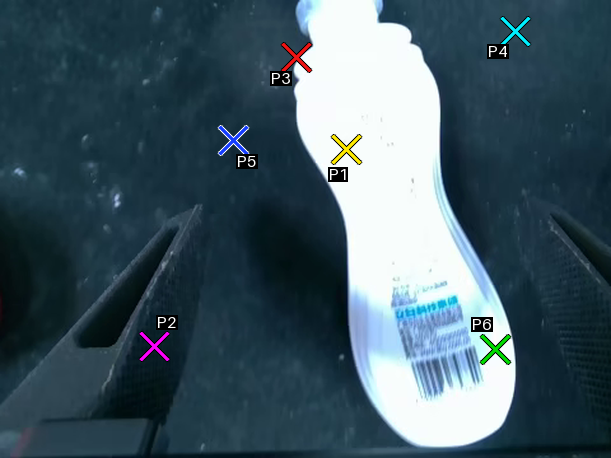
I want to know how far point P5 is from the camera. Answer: roughly 143 millimetres
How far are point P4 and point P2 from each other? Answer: roughly 147 millimetres
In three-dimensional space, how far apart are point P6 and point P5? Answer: roughly 106 millimetres
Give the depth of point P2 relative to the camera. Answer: roughly 87 millimetres
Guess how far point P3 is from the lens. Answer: roughly 141 millimetres
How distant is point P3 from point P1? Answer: roughly 49 millimetres
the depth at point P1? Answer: roughly 113 millimetres
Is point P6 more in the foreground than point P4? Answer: yes
